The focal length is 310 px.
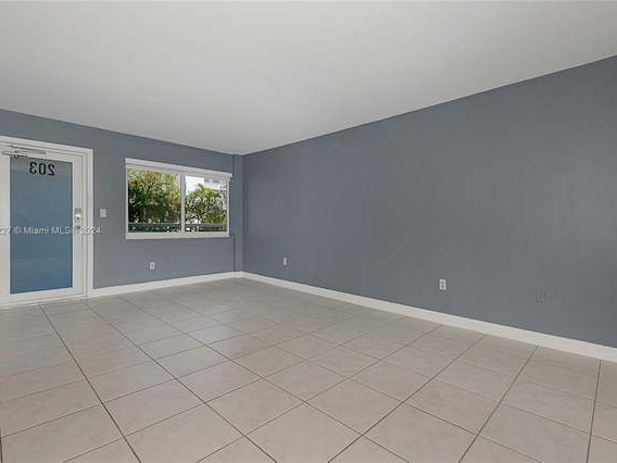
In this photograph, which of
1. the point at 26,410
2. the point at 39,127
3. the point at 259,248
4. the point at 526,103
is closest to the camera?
the point at 26,410

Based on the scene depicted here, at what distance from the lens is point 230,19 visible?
7.01ft

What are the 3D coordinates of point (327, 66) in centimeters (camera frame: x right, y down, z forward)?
(17, -145, 277)

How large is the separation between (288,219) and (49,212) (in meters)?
3.38

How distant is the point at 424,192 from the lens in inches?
145

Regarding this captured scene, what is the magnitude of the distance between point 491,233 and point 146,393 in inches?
130

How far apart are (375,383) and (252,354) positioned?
104cm

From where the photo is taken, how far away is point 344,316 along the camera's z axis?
3.80m

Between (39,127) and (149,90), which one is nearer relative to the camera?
(149,90)

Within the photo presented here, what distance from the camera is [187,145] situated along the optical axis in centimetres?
553

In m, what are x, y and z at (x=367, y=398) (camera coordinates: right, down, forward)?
(0.38, 1.07, 2.01)

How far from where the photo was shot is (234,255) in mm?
6306

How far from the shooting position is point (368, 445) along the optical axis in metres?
1.59

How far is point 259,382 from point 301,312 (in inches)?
70.0

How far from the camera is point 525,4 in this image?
6.52 feet

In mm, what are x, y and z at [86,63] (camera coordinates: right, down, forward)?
(-1934, -1462, 2747)

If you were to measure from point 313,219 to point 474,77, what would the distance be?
2.83 meters

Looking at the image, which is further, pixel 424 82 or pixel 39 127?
pixel 39 127

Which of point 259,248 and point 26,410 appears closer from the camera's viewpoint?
point 26,410

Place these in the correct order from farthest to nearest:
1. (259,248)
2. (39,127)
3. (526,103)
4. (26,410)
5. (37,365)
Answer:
1. (259,248)
2. (39,127)
3. (526,103)
4. (37,365)
5. (26,410)

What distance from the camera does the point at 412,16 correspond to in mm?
2105

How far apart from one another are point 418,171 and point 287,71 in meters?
1.89

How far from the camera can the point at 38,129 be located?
4156 millimetres
